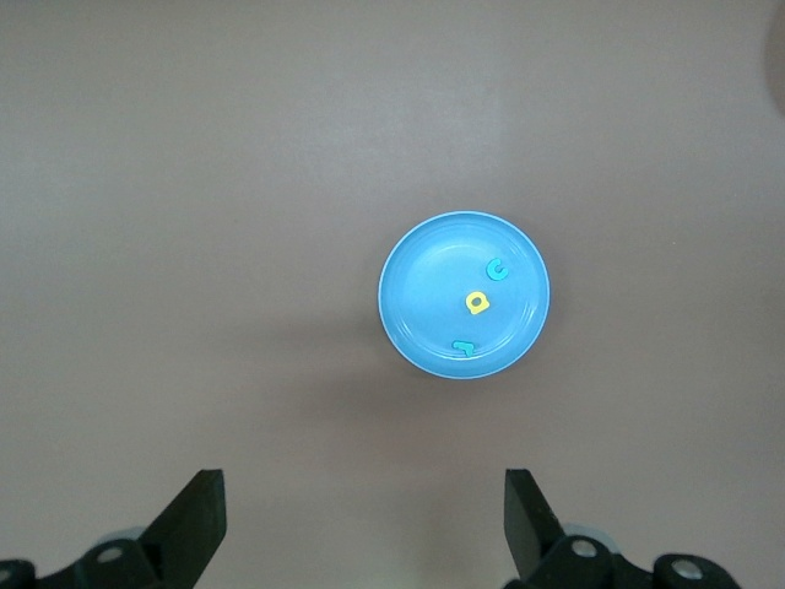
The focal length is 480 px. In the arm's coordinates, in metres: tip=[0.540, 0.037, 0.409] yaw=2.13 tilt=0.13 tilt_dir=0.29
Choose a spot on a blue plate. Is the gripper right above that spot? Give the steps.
Blue plate: pixel (464, 288)
Spot straight below the gripper: (399, 280)
Offset right in the picture ≈ 0.077 m
Offset up in the picture ≈ -0.011 m
Picture right, in the arm's axes = (cos(yaw), sin(yaw)) = (cos(2.13), sin(2.13)) = (-0.531, 0.848)
Picture up, in the arm's axes = (-sin(yaw), cos(yaw)) = (-0.848, -0.531)
Move = offset right × picture right + offset up × picture up = 0.077 × (-0.531, 0.848) + (-0.011) × (-0.848, -0.531) = (-0.032, 0.071) m
Target = tip + move = (0.540, 0.037) + (-0.032, 0.071) = (0.508, 0.108) m
Distance to move = √((-0.032)² + 0.071²) = 0.078 m
Lined up (within 0.02 m)? 0.078 ≥ 0.02, so no
